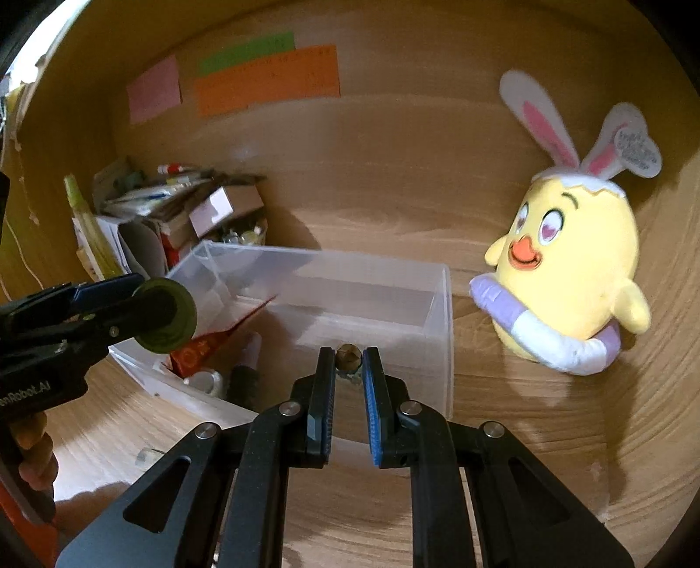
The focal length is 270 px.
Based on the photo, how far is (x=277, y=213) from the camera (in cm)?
35.7

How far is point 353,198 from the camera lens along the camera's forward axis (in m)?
0.316

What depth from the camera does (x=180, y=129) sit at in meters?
0.301

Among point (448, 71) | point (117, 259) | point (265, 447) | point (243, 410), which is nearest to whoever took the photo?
point (265, 447)

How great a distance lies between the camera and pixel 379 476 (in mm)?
161

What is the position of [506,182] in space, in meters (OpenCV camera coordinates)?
(0.180, -0.119, 0.245)

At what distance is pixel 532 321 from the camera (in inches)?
6.25

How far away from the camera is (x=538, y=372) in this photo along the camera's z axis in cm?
20.9

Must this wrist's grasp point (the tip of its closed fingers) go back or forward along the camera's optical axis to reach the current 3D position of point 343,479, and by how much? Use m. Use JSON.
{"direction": "forward", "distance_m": 0.032}

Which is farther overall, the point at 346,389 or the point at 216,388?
the point at 346,389

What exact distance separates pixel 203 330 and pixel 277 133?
9.87 inches

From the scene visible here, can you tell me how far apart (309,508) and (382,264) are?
0.207m

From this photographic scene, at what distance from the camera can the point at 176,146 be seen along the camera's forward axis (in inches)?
12.60

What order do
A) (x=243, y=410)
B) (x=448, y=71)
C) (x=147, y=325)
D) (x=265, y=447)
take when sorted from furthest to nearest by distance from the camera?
(x=448, y=71) > (x=243, y=410) > (x=147, y=325) > (x=265, y=447)

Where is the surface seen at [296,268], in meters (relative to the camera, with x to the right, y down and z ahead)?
(-0.047, -0.021, 0.260)

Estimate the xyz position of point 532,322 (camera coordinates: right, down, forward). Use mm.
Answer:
(133, 23, 158)

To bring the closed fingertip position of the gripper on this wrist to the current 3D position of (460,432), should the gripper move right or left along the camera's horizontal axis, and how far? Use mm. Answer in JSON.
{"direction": "right", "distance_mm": 35}

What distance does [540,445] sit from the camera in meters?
0.154

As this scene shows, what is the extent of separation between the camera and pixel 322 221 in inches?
13.66

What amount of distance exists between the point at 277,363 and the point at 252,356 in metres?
0.028

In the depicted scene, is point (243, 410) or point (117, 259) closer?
point (243, 410)

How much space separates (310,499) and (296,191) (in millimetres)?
333

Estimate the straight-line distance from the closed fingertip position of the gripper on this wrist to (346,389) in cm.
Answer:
10.2

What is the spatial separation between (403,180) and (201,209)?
24.7 centimetres

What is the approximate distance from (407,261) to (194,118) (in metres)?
0.355

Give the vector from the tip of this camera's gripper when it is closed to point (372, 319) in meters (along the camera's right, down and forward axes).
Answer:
(0.028, -0.006, 0.152)

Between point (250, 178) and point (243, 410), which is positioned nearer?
point (243, 410)
